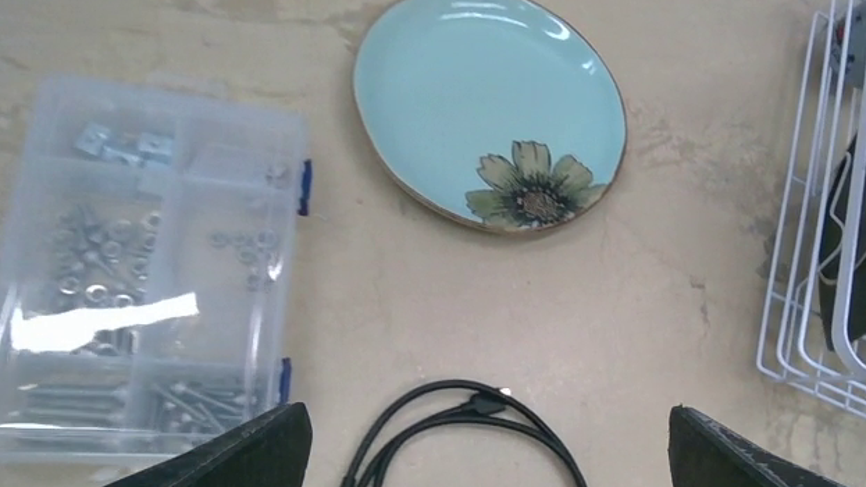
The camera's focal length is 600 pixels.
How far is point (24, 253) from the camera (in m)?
0.291
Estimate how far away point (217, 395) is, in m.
0.304
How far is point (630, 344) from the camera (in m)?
0.431
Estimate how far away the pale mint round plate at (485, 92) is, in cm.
41.5
